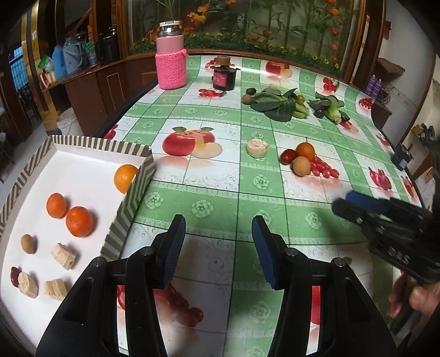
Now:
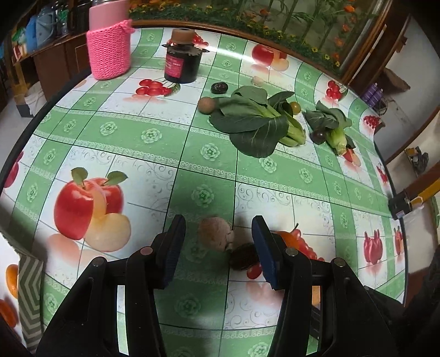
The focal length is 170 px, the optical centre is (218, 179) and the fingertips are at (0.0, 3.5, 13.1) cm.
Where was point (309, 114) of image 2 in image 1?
[311, 102]
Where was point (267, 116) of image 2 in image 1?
[282, 100]
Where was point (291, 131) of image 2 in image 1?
[298, 107]
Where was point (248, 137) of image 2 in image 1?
[274, 112]
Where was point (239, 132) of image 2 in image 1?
[269, 110]
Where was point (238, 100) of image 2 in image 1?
[264, 94]
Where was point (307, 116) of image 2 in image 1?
[310, 103]
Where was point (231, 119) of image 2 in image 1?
[263, 104]
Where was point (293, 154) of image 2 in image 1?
[303, 121]
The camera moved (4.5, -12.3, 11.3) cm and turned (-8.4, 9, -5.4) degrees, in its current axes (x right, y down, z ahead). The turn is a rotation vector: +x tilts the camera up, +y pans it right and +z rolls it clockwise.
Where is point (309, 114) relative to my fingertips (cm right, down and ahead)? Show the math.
In image 1: (311, 102)
Lens distortion: too large to triangulate
Depth ≈ 26.7 cm
Right of the camera ≈ 17.0 cm
Down from the camera ≈ -12.1 cm
Offset = (right, down, depth) - fingertips = (17.0, -12.1, 26.7) - (0.0, 3.5, 13.1) = (17.0, -15.6, 13.6) cm
If I closed now, would that point be between the fingertips? no
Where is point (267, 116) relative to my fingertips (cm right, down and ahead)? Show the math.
In image 1: (282, 100)
Lens distortion: too large to triangulate
Depth ≈ 19.1 cm
Right of the camera ≈ 6.0 cm
Down from the camera ≈ -7.7 cm
Offset = (right, down, depth) - fingertips = (6.0, -7.7, 19.1) - (0.0, 3.5, 13.1) = (6.0, -11.2, 6.0) cm
If I closed now, would that point be between the fingertips? no
